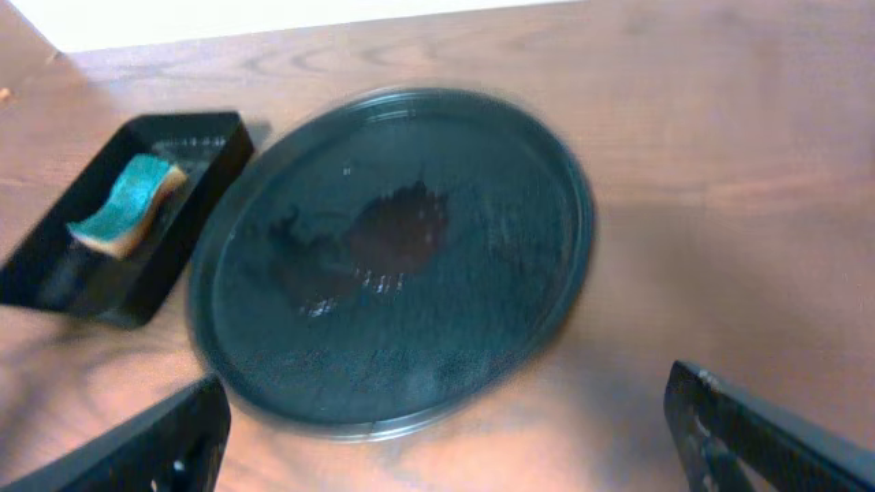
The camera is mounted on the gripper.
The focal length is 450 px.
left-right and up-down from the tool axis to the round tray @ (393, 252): 37 mm to the left, then 96 mm down
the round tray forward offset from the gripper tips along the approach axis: 277 mm
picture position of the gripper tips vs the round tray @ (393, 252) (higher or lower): lower
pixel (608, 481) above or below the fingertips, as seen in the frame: below
